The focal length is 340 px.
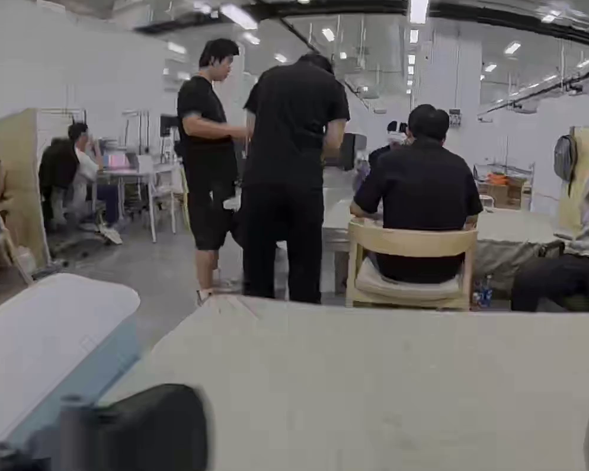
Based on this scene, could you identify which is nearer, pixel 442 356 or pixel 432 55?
pixel 442 356

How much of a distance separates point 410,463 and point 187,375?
0.547 metres

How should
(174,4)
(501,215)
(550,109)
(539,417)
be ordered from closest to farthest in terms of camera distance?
(539,417)
(501,215)
(550,109)
(174,4)

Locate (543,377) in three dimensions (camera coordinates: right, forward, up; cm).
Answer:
(58.8, 62.6, -37.4)

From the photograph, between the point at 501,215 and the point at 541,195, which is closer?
the point at 501,215

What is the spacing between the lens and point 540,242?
5.666ft

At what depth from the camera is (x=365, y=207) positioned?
4.737ft

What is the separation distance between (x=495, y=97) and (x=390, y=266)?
23.629 ft

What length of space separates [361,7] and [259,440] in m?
6.534

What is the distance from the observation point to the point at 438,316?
0.997m

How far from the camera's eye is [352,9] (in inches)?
206.90

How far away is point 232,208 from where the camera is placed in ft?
6.021

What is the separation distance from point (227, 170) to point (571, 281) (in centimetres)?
186.1

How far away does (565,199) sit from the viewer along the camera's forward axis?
250.6cm

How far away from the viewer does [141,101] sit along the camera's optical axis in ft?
18.455

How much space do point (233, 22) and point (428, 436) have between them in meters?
7.792

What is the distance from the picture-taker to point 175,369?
0.806 m

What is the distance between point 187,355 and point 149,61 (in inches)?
257.01

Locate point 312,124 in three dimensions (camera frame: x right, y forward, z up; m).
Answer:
(0.059, 1.337, 0.452)

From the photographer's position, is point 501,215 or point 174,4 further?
point 174,4

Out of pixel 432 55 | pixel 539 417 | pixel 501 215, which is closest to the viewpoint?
pixel 539 417

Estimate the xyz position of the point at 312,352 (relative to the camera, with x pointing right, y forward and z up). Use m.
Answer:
(0.036, 0.872, -0.309)

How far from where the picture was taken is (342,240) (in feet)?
6.804
